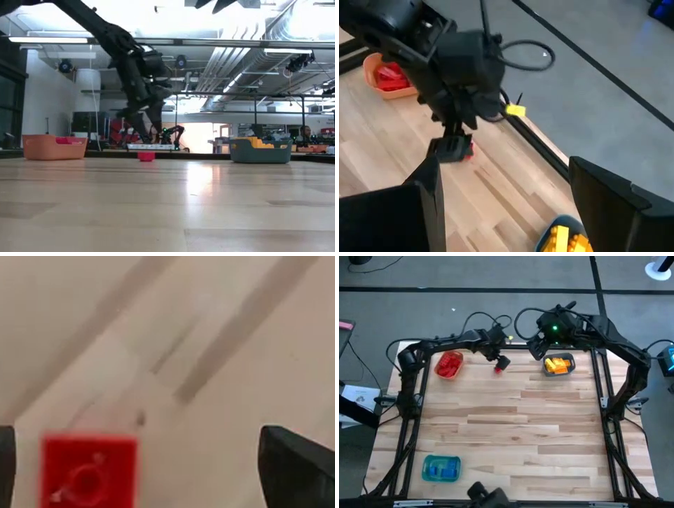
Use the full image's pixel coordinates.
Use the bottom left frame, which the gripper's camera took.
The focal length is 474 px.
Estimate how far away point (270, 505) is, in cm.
9.9
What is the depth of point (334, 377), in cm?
19.4
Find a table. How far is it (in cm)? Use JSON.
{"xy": [315, 320], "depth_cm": 19.2}
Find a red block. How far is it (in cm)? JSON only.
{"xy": [89, 484], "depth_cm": 17.5}
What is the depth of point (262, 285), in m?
0.19
